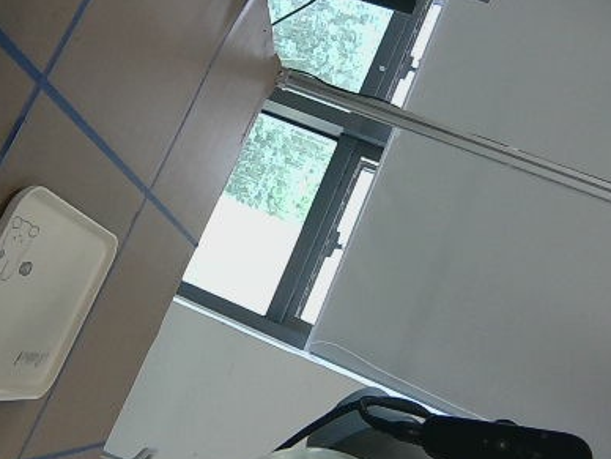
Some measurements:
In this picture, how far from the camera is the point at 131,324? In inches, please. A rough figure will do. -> 47
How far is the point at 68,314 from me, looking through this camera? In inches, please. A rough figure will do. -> 36
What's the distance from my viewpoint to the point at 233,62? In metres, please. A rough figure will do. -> 1.16
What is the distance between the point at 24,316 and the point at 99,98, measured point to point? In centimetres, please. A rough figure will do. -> 26
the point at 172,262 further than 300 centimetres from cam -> no
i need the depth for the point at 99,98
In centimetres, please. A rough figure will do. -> 76
